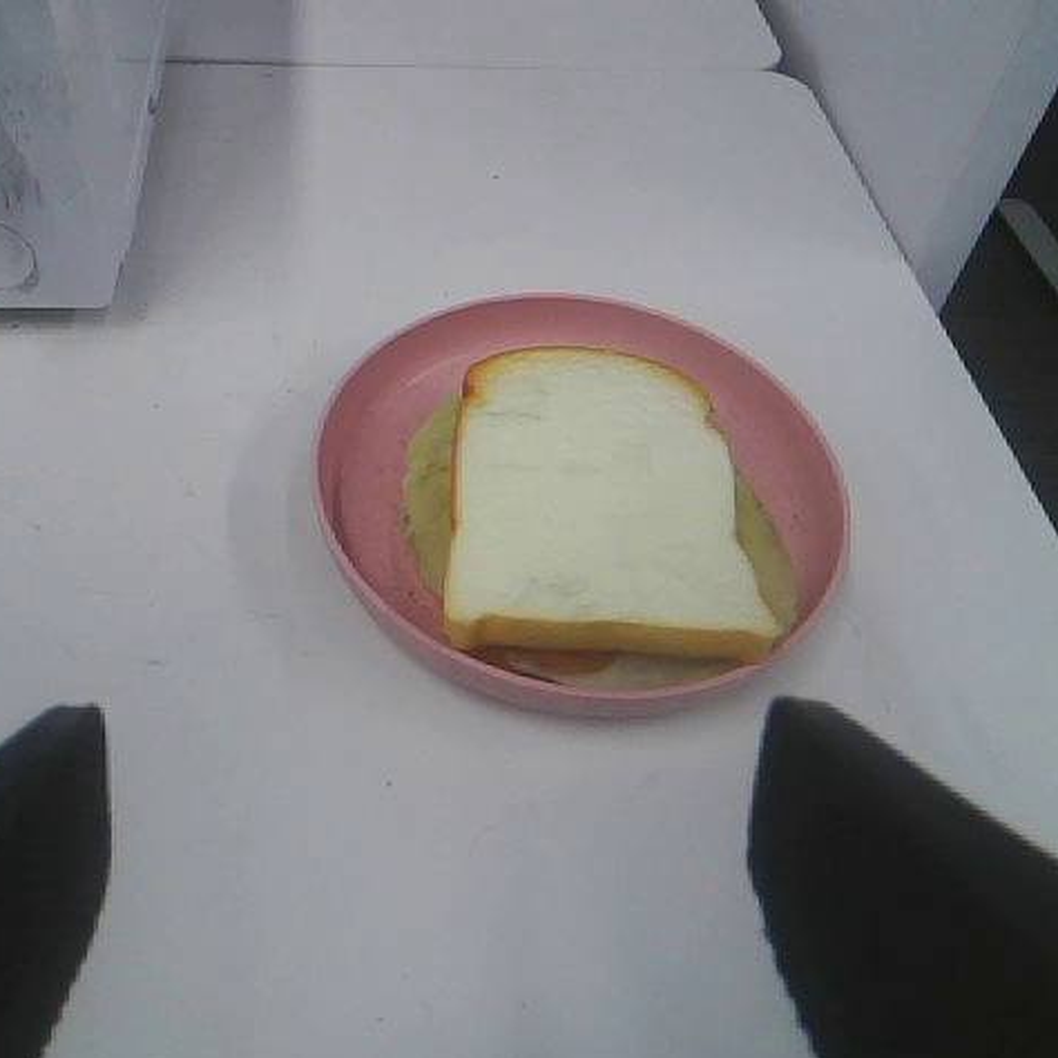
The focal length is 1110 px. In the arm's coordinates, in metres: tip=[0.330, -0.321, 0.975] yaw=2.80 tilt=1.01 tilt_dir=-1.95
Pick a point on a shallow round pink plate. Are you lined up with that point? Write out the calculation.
Shallow round pink plate: at (396, 389)
Where the gripper would land, going straight down: below the image
Gap right in the image: about 0.006 m
Gap up in the image: about 0.280 m
Image right, in the arm's axes = (cos(yaw), sin(yaw)) = (cos(2.80), sin(2.80)) = (-0.942, 0.335)
Image up, in the arm's axes = (-sin(yaw), cos(yaw)) = (-0.335, -0.942)
Move = gap right * image right + gap up * image up = 0.006 * (-0.942, 0.335) + 0.280 * (-0.335, -0.942) = (-0.099, -0.262) m
New position = tip + move = (0.330, -0.321) + (-0.099, -0.262) = (0.231, -0.583) m
Distance to move = sqrt((-0.099)^2 + (-0.262)^2) = 0.280 m
Lined up (within 0.02 m)? 0.280 >= 0.02, so no
